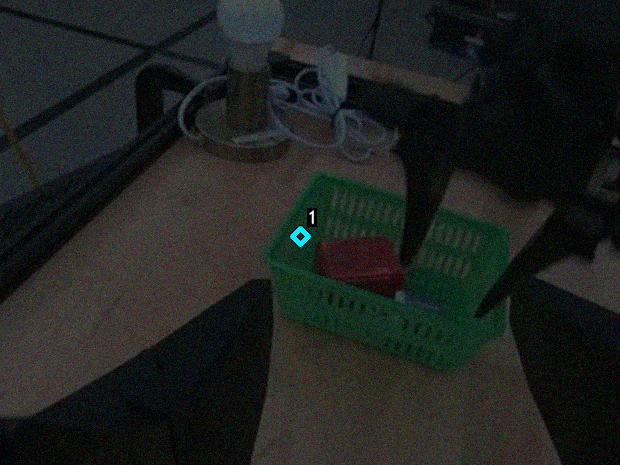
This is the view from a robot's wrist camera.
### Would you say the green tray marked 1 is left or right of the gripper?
Left

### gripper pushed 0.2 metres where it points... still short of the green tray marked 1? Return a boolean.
True

